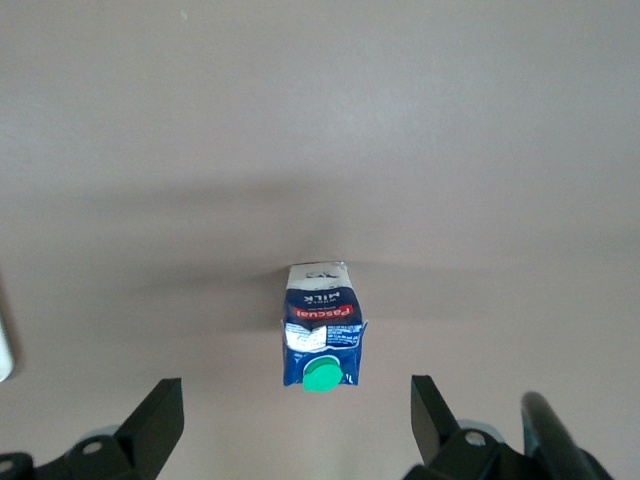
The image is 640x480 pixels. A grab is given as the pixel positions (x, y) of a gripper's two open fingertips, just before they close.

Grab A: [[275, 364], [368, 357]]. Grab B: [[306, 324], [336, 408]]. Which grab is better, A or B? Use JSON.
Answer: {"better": "A", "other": "finger_hits_object"}

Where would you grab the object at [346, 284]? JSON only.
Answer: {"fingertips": [[272, 346], [372, 340]]}

